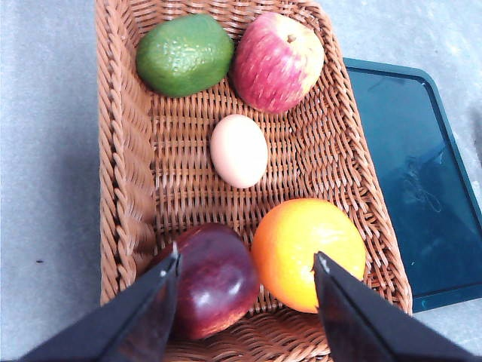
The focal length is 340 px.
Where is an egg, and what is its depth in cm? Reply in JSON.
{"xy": [238, 149], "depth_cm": 25.4}
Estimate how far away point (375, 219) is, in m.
0.26
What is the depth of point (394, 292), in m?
0.24
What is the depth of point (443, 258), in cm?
35.2
